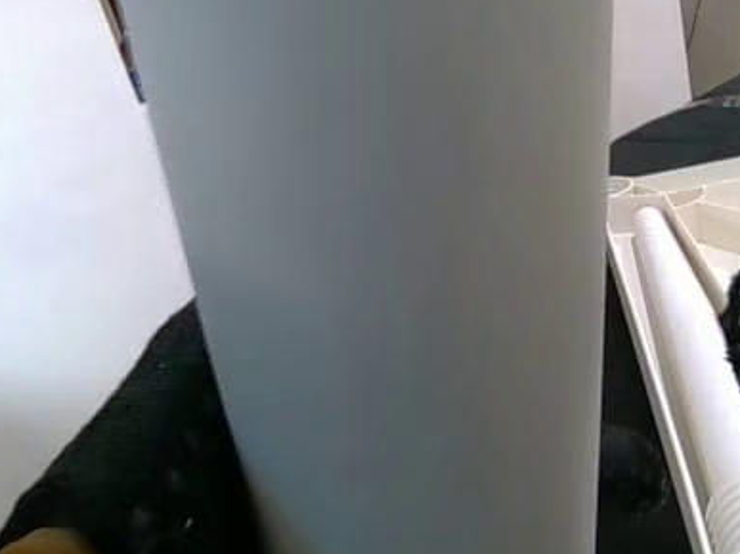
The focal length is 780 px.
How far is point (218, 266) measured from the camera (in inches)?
2.50

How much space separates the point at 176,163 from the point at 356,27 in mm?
20

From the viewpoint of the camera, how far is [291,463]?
0.065 m

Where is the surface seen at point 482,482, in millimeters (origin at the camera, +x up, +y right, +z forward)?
(-17, 10, 64)

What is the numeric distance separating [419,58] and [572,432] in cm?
3.6

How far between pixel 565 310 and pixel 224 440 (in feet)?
0.107

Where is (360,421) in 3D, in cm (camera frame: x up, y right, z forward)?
(-1.1, -0.1, 6.1)

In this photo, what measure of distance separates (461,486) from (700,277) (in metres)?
0.472

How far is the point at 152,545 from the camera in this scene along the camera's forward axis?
0.062 m

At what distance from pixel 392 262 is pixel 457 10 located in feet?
0.060

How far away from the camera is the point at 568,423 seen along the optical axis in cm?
6.7

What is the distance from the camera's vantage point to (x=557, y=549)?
7.2 centimetres

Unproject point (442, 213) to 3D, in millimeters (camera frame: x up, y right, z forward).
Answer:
(5, 5, 56)

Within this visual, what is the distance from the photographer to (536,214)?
0.058 metres

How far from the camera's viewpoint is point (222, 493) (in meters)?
0.070

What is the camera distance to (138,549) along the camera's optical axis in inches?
2.42

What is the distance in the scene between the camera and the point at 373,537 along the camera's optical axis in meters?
0.066
